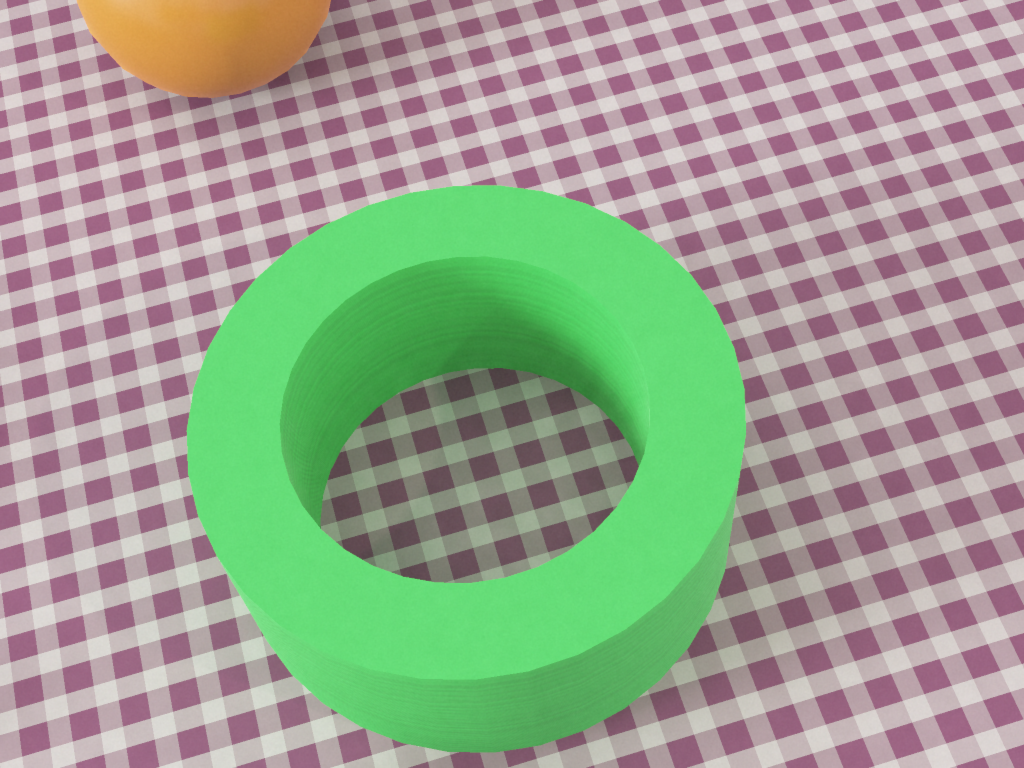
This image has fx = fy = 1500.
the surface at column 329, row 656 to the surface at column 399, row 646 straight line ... 0.5 in.
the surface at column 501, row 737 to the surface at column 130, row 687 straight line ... 3.4 in.
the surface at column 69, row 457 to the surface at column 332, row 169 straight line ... 4.0 in.
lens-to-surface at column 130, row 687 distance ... 13.1 in.
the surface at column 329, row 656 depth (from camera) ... 11.2 in.
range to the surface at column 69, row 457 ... 14.3 in.
